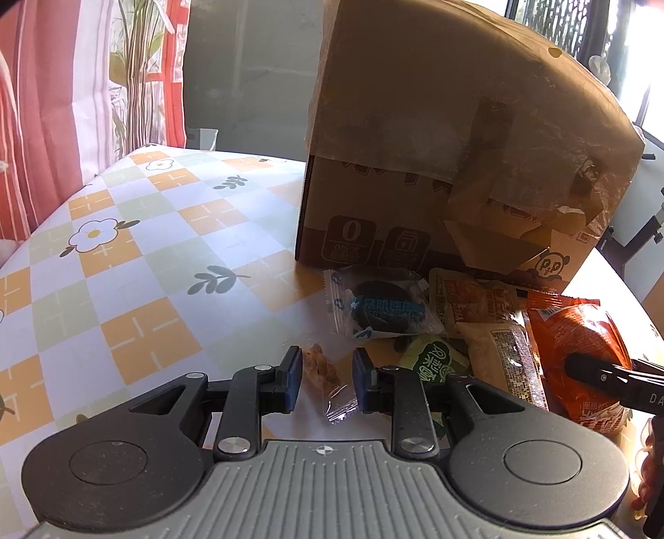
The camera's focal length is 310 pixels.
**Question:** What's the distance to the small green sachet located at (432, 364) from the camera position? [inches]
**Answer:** 7.1 inches

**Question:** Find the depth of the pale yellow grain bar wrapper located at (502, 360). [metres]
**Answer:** 0.166 metres

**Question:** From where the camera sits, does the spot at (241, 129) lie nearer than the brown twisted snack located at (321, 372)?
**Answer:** nope

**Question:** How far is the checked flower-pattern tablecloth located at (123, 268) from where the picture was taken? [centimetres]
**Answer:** 21.4 centimetres

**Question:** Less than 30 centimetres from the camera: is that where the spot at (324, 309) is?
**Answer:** yep

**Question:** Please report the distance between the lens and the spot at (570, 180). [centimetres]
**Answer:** 18.3 centimetres

